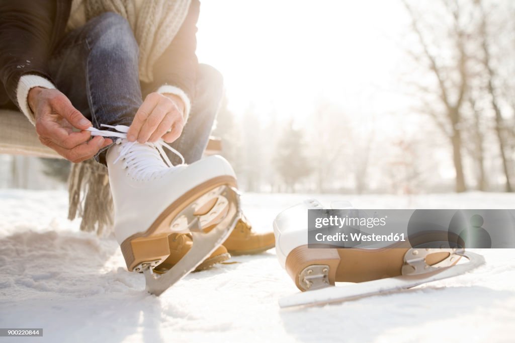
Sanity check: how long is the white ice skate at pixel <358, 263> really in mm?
279 mm

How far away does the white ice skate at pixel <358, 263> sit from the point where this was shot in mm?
575 mm

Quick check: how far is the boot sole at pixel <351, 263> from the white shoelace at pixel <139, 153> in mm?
335 mm

